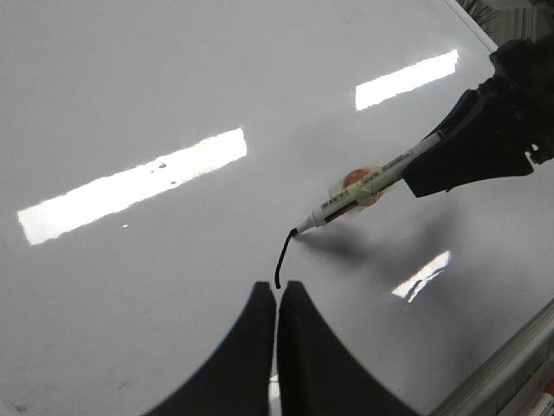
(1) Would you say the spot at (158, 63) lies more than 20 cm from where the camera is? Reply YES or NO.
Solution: YES
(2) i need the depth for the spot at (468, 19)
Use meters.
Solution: Approx. 0.565 m
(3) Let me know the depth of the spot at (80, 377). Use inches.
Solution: Approx. 9.4 in
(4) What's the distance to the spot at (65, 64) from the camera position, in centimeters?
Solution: Approx. 33.1 cm
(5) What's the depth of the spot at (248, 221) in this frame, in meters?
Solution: Approx. 0.319 m
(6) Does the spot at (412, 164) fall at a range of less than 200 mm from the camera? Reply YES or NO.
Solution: NO
